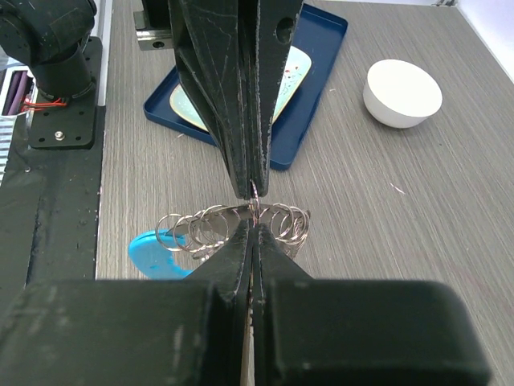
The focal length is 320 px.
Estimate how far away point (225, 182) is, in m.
0.385
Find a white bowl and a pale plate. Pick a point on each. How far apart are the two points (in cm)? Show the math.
White bowl: at (402, 96), depth ≈ 47.3 cm
Pale plate: at (299, 63), depth ≈ 48.0 cm
Offset in the image plane ≈ 16.4 cm
Depth offset = 48.0 - 47.3 = 0.7 cm
Distance = sqrt(offset in the image plane^2 + depth offset^2) = sqrt(16.4^2 + 0.7^2) = 16.4 cm
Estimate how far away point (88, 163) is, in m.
0.370
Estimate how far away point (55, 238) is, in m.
0.323
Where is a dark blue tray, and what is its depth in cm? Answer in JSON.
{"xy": [320, 32], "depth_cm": 55.5}
